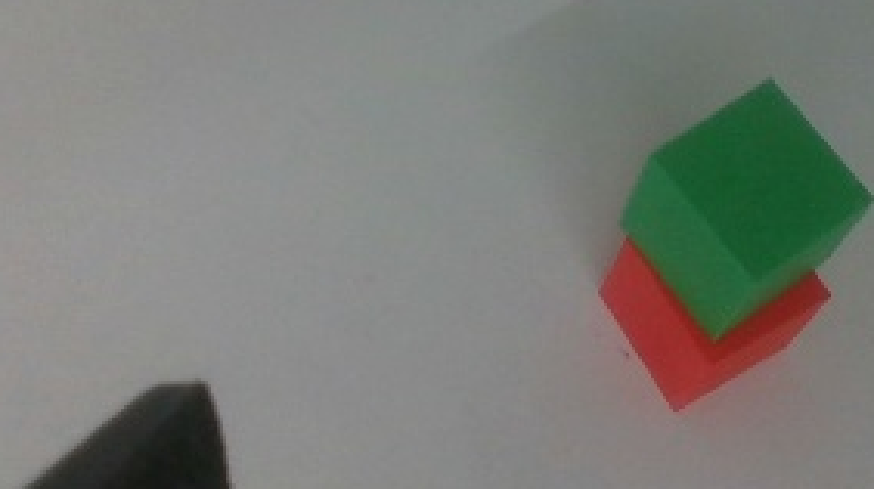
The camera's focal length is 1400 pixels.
I'm wondering whether the green cube is less wide than 20 cm. (yes/no)
Answer:
yes
